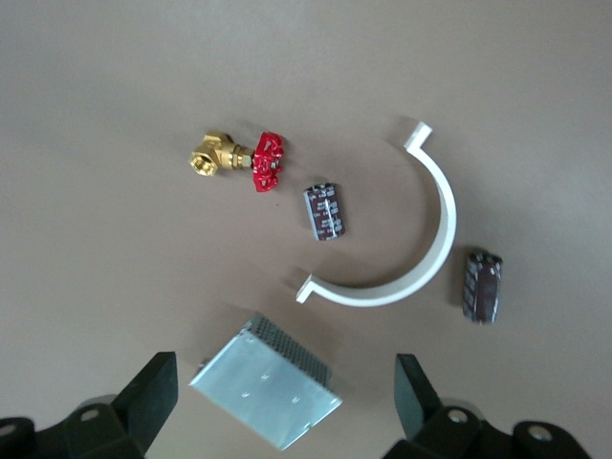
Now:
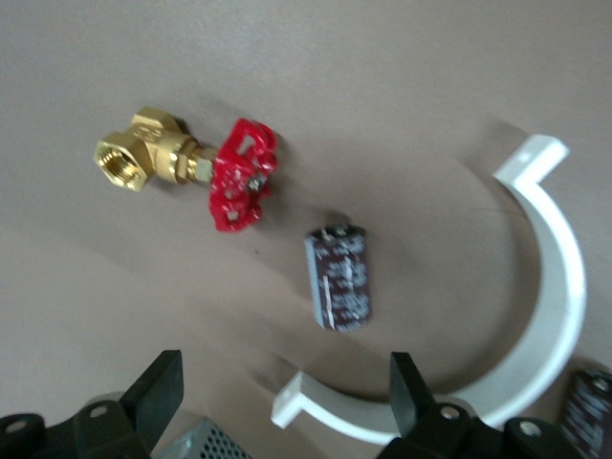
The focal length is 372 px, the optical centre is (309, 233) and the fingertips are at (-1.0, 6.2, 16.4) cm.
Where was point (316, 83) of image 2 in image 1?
[300, 106]
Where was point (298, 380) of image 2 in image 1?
[309, 277]
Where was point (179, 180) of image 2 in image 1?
[233, 167]
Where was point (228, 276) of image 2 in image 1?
[262, 221]
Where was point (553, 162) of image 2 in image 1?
[425, 136]
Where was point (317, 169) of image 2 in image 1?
[307, 154]
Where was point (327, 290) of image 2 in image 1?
[317, 217]
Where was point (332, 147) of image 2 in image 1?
[313, 140]
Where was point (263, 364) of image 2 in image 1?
[287, 273]
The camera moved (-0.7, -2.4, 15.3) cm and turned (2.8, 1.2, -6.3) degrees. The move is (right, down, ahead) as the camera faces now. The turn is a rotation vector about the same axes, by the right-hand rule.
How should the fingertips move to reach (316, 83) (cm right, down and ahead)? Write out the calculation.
Same point in image 1: (300, 106)
Lens distortion: small
Corrected for the turn = (300, 106) rotated by (-2.8, -1.2, 6.3) degrees = (305, 125)
Parallax in y = 125 - 83 = 42 px
Pixels from centre = 125 - 233 = -108 px
Depth = (focal length * move down - pixels from centre * move ahead) / parallax = (372 * (-2.4) - (-108) * 15.3) / 42 = (-892.8 - (-1652.4)) / 42 = 759.6 / 42 = 18.1 cm
Right of the camera = (x - centre x) * depth / focal length = (316 - 309) * 18.1 / 372 = 0.3 cm
Down from the camera = (y - centre y) * depth / focal length = (83 - 233) * 18.1 / 372 = -7.3 cm
Offset = (right, down, depth) - fingertips = (0.3, -7.3, 18.1) - (-1.0, 6.2, 16.4) = (1.3, -13.5, 1.7) cm
Would the fingertips close on that exact spot? no
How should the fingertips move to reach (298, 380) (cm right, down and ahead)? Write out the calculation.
Same point in image 1: (309, 277)
Lens distortion: small
Corrected for the turn = (309, 277) rotated by (-2.8, -1.2, 6.3) degrees = (295, 295)
Parallax in y = 295 - 380 = -85 px
Pixels from centre = 295 - 233 = 62 px
Depth = (focal length * move down - pixels from centre * move ahead) / parallax = (372 * (-2.4) - 62 * 15.3) / (-85) = (-892.8 - 948.6) / (-85) = -1841.4 / (-85) = 21.7 cm
Right of the camera = (x - centre x) * depth / focal length = (298 - 309) * 21.7 / 372 = -0.6 cm
Down from the camera = (y - centre y) * depth / focal length = (380 - 233) * 21.7 / 372 = 8.6 cm
Offset = (right, down, depth) - fingertips = (-0.6, 8.6, 21.7) - (-1.0, 6.2, 16.4) = (0.4, 2.4, 5.3) cm
Would the fingertips close on that exact spot? no
